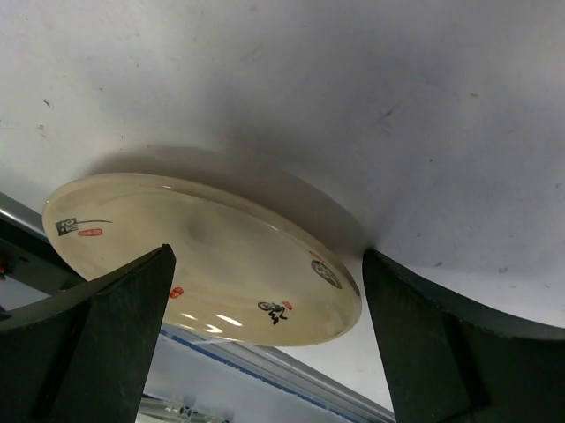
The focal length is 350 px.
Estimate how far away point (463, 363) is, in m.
0.067
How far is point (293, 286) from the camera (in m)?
0.179
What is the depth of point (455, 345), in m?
0.070
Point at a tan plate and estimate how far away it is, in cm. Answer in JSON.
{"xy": [256, 281], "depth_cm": 18.5}
